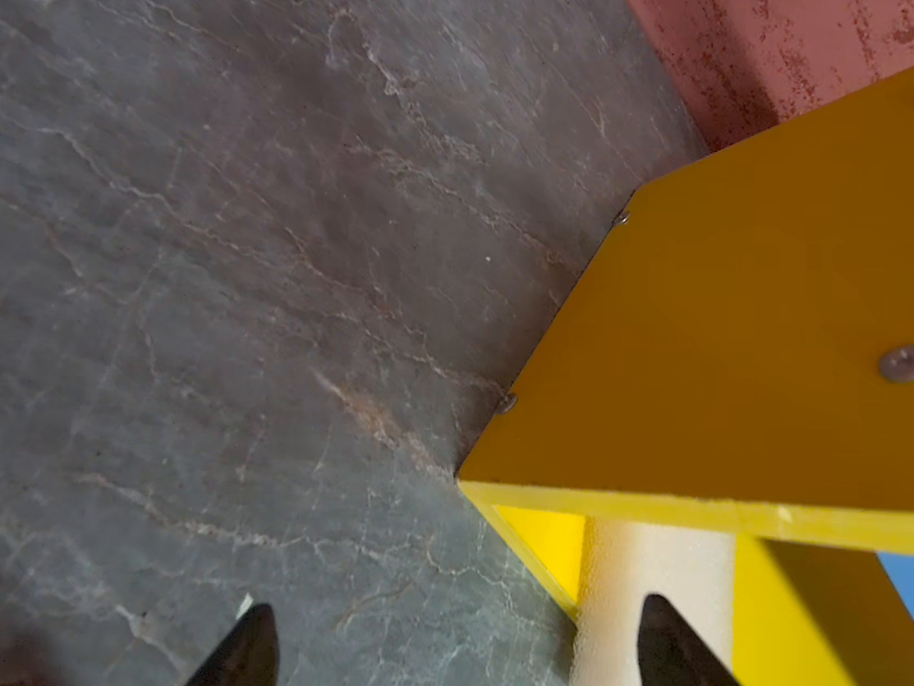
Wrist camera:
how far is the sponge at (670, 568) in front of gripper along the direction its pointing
~7.7 cm
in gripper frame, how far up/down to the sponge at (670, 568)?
Down: 7.7 cm
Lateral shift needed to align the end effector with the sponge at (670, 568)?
Right: 7.7 cm
